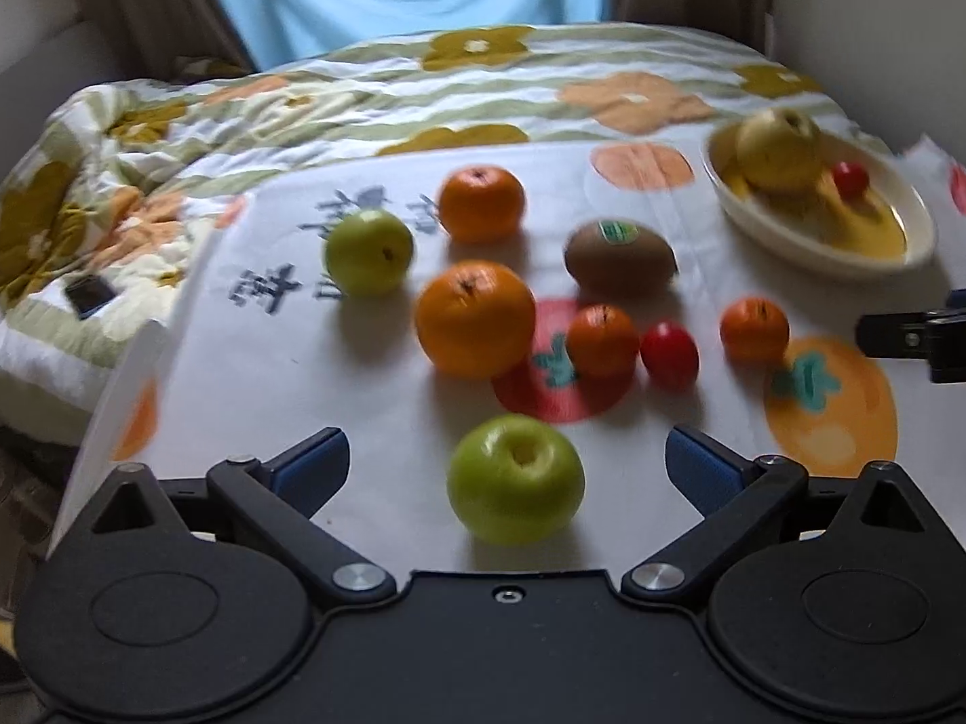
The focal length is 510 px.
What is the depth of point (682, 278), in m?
0.297
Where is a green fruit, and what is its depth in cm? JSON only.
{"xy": [775, 142], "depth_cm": 31.1}
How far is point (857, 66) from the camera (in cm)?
90.0
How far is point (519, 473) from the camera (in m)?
0.170
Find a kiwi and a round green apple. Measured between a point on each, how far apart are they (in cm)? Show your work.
Kiwi: at (613, 258), depth ≈ 26.8 cm
Round green apple: at (515, 481), depth ≈ 16.8 cm
Difference across the image ≈ 10.3 cm
Depth difference = 26.8 - 16.8 = 10.0 cm
Distance = √(difference across the image² + depth difference²) = √(10.3² + 10.0²) = 14.4 cm
